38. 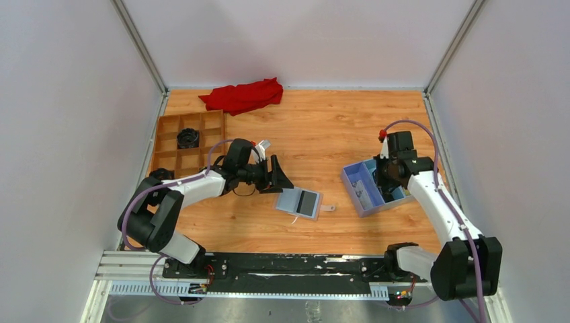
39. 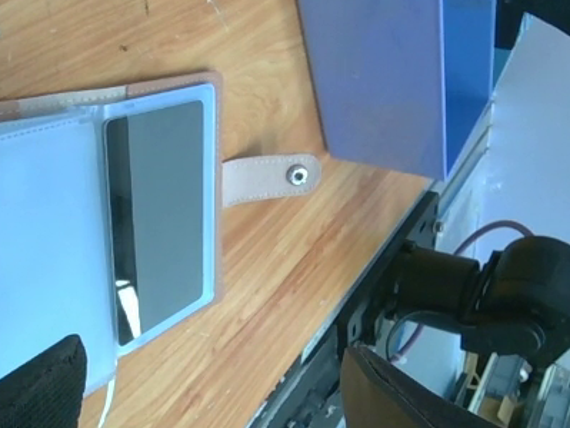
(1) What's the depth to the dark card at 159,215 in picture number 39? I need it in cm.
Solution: 23.2 cm
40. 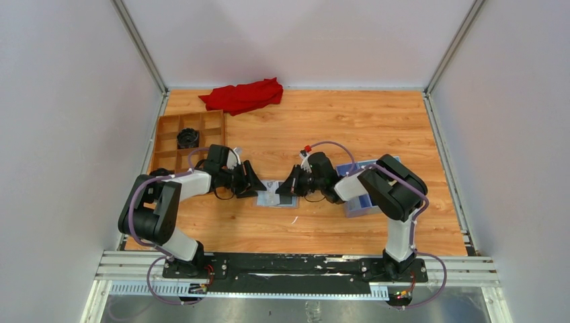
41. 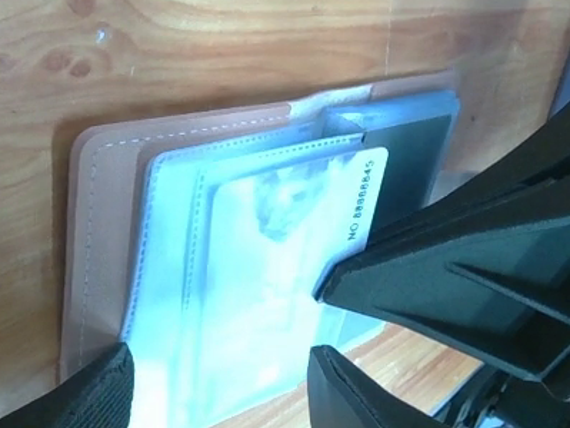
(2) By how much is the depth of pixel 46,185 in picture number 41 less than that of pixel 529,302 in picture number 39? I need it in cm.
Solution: 33.4 cm
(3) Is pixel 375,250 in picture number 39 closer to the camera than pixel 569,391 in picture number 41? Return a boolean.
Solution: false
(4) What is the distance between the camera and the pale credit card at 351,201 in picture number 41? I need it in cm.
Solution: 17.4 cm
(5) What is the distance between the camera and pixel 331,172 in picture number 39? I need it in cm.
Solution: 38.8 cm
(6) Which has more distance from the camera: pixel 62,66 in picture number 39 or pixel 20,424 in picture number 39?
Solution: pixel 62,66 in picture number 39
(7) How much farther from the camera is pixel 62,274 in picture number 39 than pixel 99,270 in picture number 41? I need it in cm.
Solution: 5.6 cm
